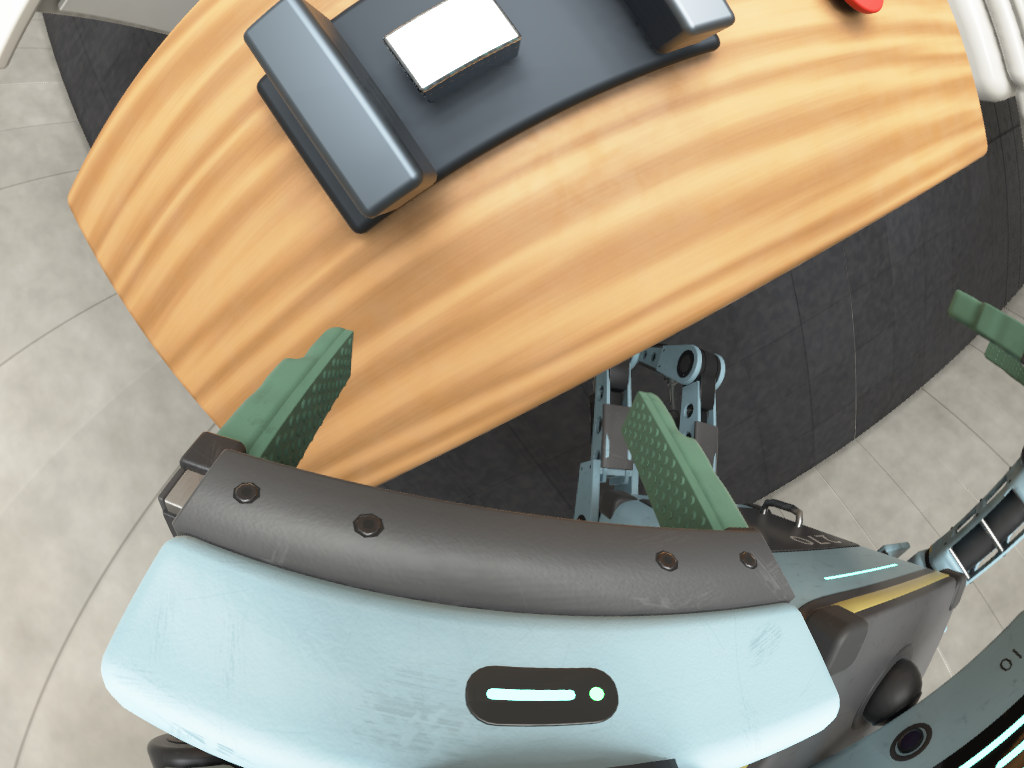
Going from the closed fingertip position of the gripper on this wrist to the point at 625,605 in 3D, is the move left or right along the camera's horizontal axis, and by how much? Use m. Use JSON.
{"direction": "right", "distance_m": 0.023}

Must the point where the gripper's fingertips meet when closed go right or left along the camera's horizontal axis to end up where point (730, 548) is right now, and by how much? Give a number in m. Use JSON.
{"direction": "right", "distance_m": 0.050}

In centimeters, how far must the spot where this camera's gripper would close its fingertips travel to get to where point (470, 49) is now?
22.6

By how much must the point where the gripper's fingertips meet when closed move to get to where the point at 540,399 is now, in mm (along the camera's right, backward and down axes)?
(36, -267, 16)

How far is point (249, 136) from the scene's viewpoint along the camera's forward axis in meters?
0.269

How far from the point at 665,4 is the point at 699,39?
50 mm

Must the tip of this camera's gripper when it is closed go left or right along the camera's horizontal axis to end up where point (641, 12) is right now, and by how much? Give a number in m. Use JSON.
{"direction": "right", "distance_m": 0.104}

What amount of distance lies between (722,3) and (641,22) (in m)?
0.071

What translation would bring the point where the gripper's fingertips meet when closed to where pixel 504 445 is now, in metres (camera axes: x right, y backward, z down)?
(-0.022, -1.358, 0.232)

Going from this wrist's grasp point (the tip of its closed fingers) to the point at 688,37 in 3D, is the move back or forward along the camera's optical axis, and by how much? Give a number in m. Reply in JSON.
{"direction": "forward", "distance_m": 0.034}

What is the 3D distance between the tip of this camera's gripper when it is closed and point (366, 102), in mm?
199

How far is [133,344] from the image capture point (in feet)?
2.981

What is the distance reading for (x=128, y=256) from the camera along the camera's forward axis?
1.002ft

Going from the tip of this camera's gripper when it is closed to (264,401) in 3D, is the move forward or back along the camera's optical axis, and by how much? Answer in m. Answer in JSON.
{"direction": "back", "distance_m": 0.062}

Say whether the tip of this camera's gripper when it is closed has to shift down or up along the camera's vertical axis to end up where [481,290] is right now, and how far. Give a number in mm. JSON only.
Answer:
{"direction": "up", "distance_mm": 84}

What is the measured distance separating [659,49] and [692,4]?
0.197 ft

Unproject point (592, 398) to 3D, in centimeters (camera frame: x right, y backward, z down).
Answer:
(18.0, -89.5, 3.3)

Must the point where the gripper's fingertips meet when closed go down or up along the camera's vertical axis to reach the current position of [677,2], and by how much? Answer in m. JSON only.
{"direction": "up", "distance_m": 0.253}

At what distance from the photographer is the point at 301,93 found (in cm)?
18.8

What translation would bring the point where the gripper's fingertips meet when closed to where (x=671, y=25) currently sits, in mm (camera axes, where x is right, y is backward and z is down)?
(117, -34, -248)
